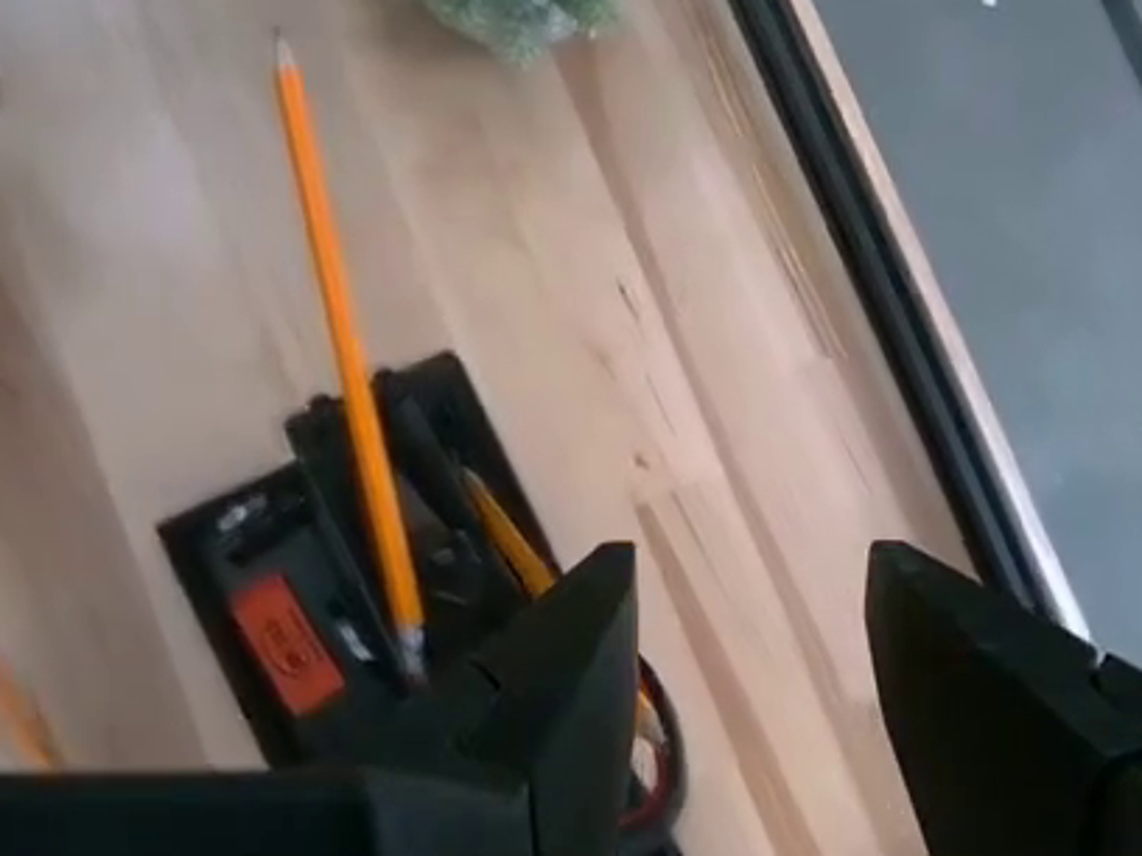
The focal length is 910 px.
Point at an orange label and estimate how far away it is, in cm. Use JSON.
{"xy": [267, 614], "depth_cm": 32.2}
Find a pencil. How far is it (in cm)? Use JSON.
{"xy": [379, 502], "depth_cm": 25.8}
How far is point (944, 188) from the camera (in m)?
1.417
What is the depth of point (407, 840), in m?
0.038
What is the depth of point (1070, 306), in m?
1.447
